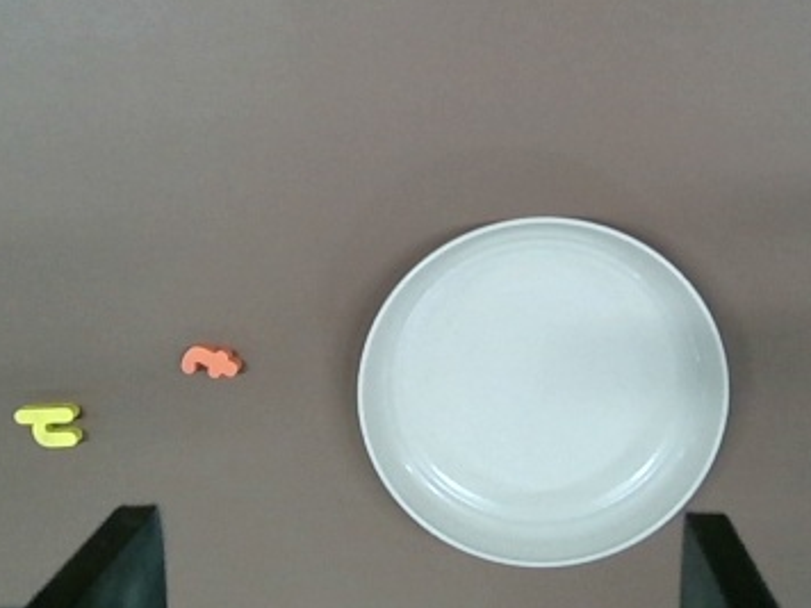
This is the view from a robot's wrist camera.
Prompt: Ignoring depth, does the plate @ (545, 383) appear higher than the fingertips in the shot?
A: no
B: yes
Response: B: yes

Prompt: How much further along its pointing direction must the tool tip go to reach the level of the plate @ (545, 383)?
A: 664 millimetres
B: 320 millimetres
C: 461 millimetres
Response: B: 320 millimetres

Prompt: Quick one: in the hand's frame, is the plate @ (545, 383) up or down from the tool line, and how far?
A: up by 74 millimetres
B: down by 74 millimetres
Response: B: down by 74 millimetres

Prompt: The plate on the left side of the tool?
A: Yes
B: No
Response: B: No

